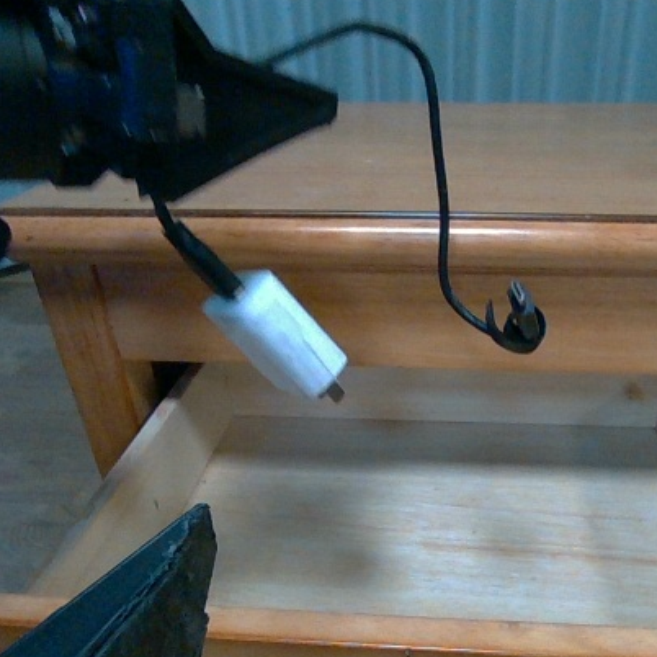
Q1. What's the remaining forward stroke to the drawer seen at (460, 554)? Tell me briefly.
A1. Still 0.215 m.

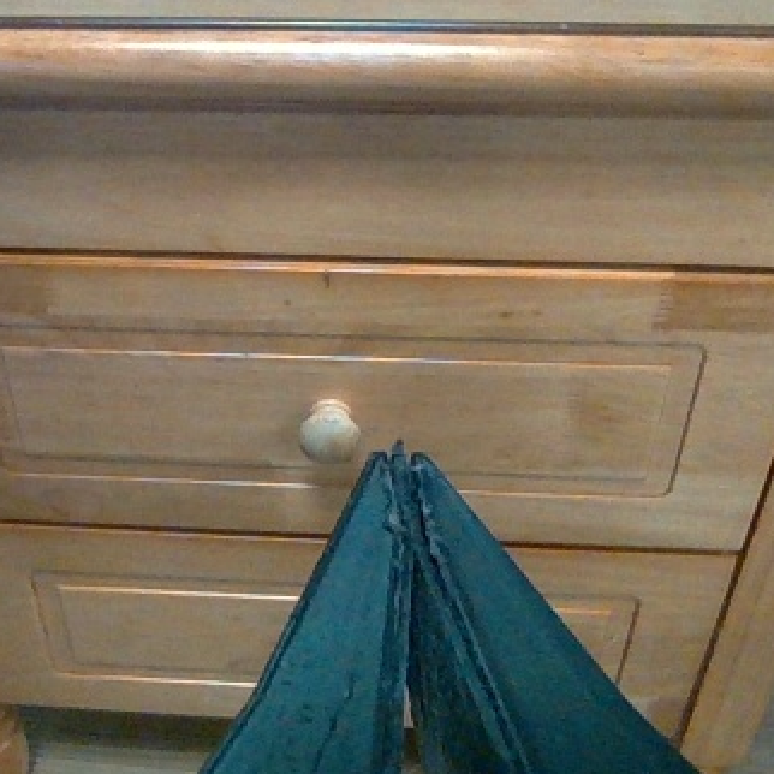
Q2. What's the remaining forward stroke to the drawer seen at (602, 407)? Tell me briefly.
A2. Still 0.233 m.

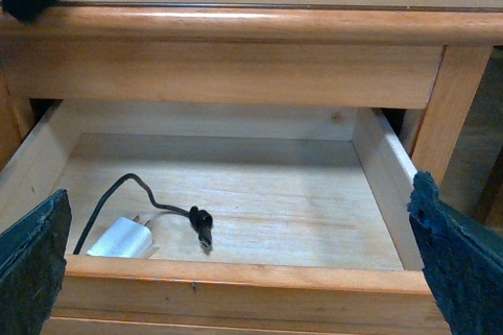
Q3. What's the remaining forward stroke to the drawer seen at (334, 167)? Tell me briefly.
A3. Still 0.292 m.

